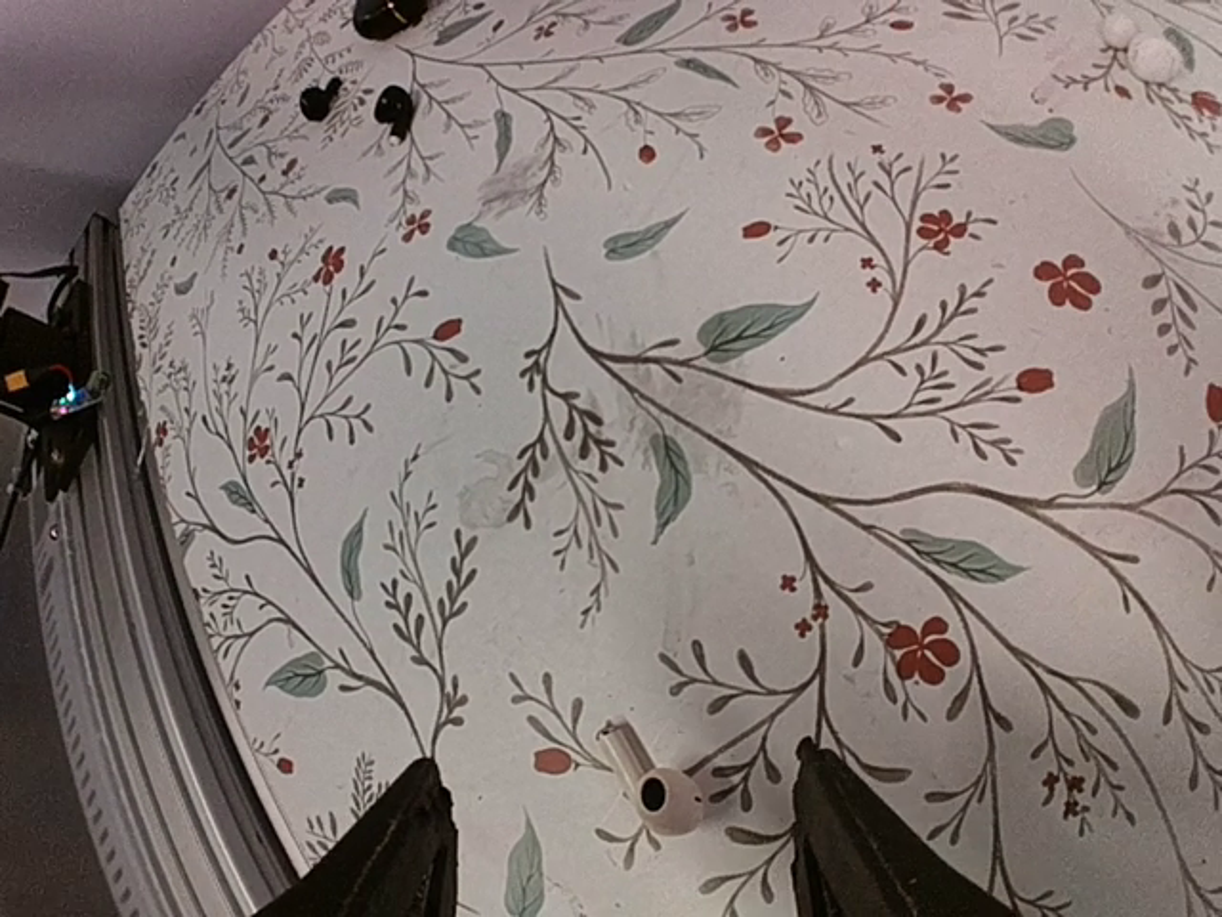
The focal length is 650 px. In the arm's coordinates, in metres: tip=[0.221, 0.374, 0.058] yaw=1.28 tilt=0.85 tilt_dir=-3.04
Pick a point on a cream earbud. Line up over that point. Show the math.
Cream earbud: at (669, 801)
Going straight down, the gripper lands at: (709, 749)
Error right in the picture ≈ -0.006 m
Error up in the picture ≈ -0.010 m
Picture right, in the arm's axes = (cos(yaw), sin(yaw)) = (cos(1.28), sin(1.28)) = (0.287, 0.958)
Picture up, in the arm's axes = (-sin(yaw), cos(yaw)) = (-0.958, 0.287)
Move = error right · picture right + error up · picture up = -0.006 · (0.287, 0.958) + (-0.010) · (-0.958, 0.287) = (0.008, -0.009) m
New position = tip + move = (0.221, 0.374) + (0.008, -0.009) = (0.229, 0.365) m
Length of the move = √(0.008² + (-0.009)²) = 0.012 m
Lined up before the move (within 0.02 m)? 0.012 < 0.02, so yes
